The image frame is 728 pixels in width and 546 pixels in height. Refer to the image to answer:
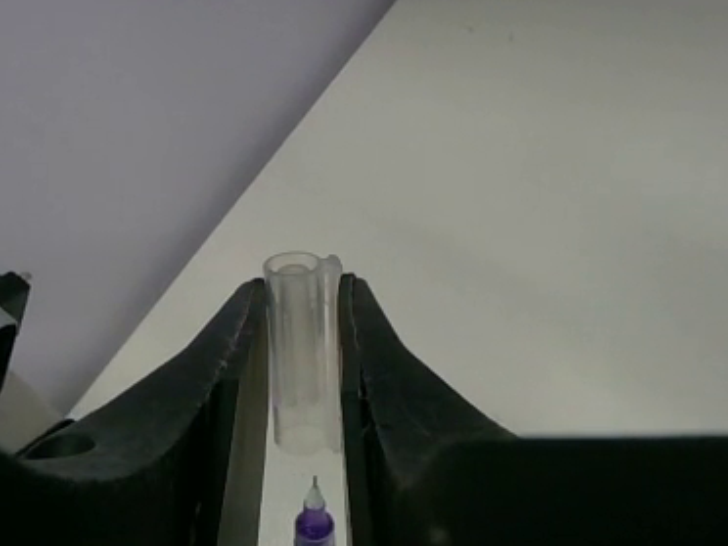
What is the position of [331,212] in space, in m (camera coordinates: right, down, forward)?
(-0.027, -0.051, 0.638)

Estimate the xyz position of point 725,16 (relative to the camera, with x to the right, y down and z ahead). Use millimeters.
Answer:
(239, -169, 504)

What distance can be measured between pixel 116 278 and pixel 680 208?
1.605ft

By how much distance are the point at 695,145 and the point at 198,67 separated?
16.80 inches

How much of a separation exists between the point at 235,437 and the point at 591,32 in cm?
55.0

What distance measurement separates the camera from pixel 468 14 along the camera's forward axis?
67.8cm

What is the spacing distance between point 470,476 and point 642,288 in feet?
1.411

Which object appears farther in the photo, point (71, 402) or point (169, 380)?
point (71, 402)

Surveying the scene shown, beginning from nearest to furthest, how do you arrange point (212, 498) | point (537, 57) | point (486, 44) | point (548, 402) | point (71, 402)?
point (212, 498) → point (548, 402) → point (537, 57) → point (486, 44) → point (71, 402)

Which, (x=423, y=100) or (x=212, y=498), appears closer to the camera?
(x=212, y=498)

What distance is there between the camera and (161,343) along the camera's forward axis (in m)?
0.677

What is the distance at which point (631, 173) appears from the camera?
48.3cm

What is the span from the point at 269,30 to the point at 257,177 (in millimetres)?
139

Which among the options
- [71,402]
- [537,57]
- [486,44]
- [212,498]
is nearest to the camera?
[212,498]

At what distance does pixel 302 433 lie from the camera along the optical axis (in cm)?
15.3

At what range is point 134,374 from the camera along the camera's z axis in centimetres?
67.6

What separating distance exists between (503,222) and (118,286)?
0.379m

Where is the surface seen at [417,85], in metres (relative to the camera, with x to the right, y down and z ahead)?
(0.047, -0.164, 0.664)

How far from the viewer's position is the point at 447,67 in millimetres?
651

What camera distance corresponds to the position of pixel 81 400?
0.710m

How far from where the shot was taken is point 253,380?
112 mm

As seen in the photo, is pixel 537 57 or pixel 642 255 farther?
pixel 537 57

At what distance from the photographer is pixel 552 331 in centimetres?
45.7
